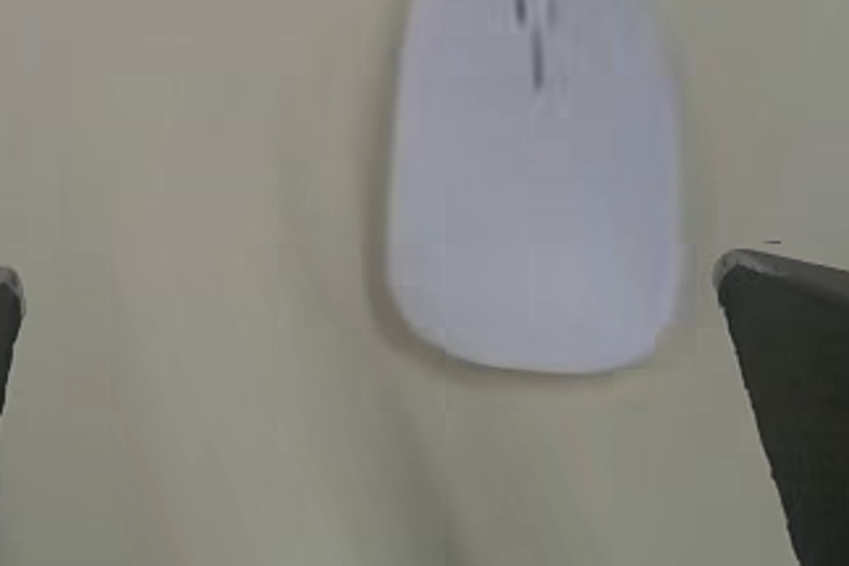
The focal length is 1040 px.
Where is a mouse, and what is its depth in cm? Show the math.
Location: (533, 171)
Opposite edges: (389, 174), (679, 174)
Apparent size = 679 − 389 = 290 px
Real size ≈ 5.6 cm
Distance from the camera = focal length × real size / apparent size = 1040 × 5.6 / 290 = 20.1 cm
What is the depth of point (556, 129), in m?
0.208
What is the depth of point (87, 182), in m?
0.214
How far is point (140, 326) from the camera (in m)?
0.190
